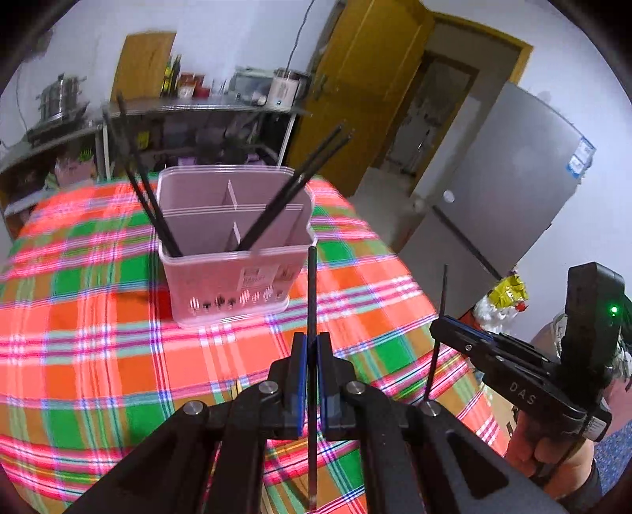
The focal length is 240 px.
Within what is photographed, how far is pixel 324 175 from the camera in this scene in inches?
70.46

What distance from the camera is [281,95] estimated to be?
1.01 metres

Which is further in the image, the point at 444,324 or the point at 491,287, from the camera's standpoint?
the point at 491,287

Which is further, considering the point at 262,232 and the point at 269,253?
the point at 269,253

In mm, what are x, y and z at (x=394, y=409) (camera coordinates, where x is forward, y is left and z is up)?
(68, -26, -43)

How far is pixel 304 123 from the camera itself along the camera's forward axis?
130.8 cm

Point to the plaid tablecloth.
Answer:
(99,356)

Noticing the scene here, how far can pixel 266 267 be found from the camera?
22.7 cm

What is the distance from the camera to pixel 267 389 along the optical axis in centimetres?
7.8

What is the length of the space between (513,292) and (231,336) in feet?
4.31

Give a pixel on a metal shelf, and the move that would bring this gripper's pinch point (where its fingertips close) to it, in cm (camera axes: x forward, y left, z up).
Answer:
(178, 107), offset (65.0, 61.9, 81.0)

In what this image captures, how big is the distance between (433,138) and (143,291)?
431.2cm

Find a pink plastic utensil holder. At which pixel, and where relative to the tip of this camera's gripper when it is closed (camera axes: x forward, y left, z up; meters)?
[233, 253], offset (0.063, 0.066, 0.054)

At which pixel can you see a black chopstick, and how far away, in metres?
[312, 293], 0.144 metres

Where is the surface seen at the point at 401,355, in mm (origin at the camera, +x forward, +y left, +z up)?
(307, -122, -108)

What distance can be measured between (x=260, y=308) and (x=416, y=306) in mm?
252

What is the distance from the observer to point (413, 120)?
291.2 centimetres

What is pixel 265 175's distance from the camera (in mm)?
248

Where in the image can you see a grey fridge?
(514, 178)

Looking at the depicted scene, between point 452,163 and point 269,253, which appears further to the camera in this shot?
point 452,163

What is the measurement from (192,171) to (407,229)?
2.26 m

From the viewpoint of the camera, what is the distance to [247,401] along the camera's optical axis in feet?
0.23
